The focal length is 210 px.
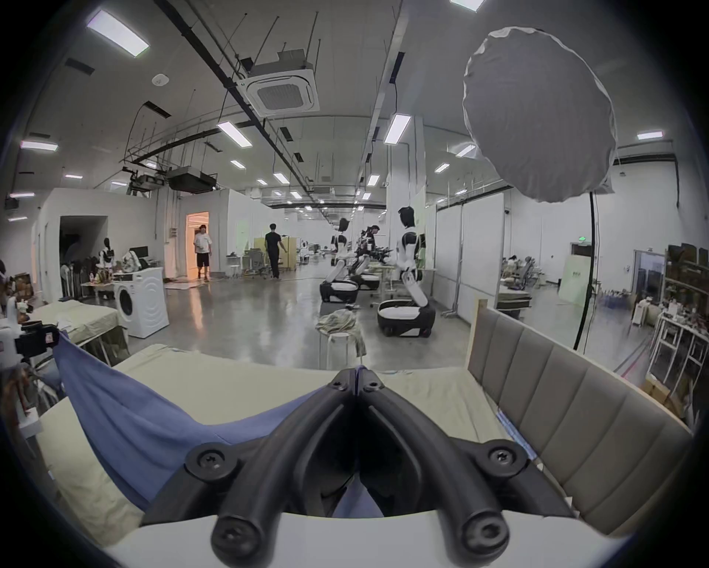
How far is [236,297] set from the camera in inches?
164.54

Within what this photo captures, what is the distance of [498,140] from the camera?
71.1cm

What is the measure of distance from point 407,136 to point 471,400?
6817 mm

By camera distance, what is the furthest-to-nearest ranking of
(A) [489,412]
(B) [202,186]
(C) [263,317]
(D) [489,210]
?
1. (B) [202,186]
2. (C) [263,317]
3. (D) [489,210]
4. (A) [489,412]

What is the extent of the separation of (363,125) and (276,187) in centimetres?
421.0

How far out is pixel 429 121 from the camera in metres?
5.01

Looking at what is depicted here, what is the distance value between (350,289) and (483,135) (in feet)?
10.76

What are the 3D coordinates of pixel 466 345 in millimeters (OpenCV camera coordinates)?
(1325, 721, 2203)

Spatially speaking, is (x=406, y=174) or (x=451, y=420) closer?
(x=451, y=420)

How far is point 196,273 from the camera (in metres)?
6.37

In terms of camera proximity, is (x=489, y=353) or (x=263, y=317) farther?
(x=263, y=317)

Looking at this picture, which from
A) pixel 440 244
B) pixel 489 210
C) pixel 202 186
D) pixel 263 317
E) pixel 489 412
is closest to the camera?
pixel 489 412

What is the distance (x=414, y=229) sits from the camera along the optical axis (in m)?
2.32

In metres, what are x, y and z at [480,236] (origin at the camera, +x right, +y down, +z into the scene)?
(1.680, -0.641, 2.433)

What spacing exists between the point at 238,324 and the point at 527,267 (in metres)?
5.93

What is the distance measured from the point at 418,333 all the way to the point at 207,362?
2184mm

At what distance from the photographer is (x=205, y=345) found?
1959mm

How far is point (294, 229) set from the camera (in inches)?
301.04

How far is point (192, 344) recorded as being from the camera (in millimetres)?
1932

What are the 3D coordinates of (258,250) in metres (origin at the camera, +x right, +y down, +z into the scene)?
(-3.023, -1.076, 6.144)

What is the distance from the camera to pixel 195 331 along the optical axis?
7.505 feet

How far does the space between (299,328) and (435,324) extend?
192.4 cm

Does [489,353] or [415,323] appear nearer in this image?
[489,353]
